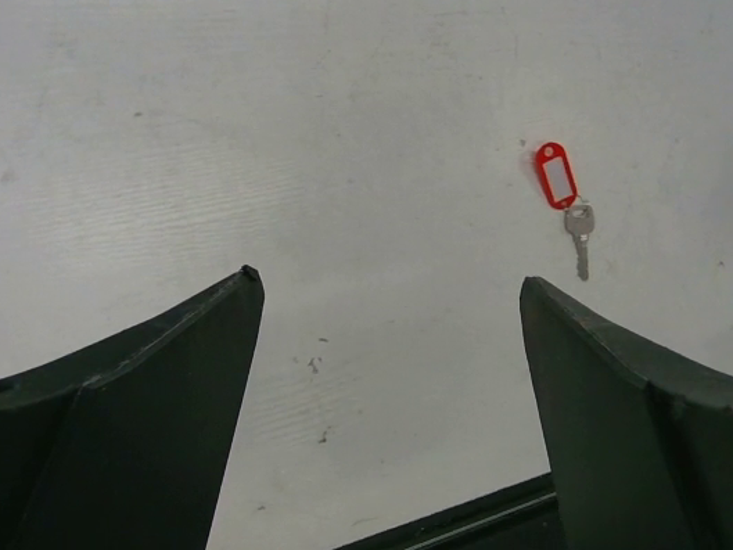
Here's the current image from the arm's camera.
Input: so is the tiny silver metal key at pixel (579, 216) more than 10 cm from the fingertips in a straight line or what? Write 1 for yes and 0 for no.
Output: 1
Input: which way should the tag at pixel (552, 161) move sideways to be horizontally centered in the image? one word please.
Output: Left.
Input: moving the gripper 30 cm forward: do the fingertips end up past the tag at pixel (552, 161)? Write 1 for yes and 0 for no.
Output: 1
